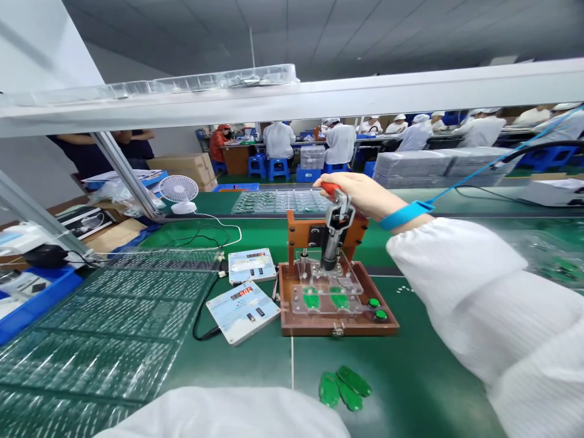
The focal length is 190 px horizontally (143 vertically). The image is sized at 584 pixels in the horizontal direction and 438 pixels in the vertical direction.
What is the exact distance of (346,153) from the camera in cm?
333.3

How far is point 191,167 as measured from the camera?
190.5 centimetres

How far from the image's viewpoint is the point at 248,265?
49.1 centimetres

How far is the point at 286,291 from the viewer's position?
1.284 feet

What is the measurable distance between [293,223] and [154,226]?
81.8 centimetres

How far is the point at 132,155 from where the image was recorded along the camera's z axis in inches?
76.01

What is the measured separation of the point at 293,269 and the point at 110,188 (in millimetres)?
941

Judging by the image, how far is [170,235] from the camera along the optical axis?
868 millimetres

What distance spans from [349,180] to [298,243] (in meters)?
0.15

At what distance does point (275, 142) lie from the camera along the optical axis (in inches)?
131.42

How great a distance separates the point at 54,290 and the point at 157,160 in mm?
1872

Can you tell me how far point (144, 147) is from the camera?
203.2cm

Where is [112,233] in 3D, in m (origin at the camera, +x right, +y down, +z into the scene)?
(-0.746, 0.081, 0.705)

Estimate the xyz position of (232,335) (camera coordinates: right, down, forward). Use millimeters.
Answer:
(-108, 282, 335)

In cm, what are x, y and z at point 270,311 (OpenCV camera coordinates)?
(-4.4, 25.0, 38.4)

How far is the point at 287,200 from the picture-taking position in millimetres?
987
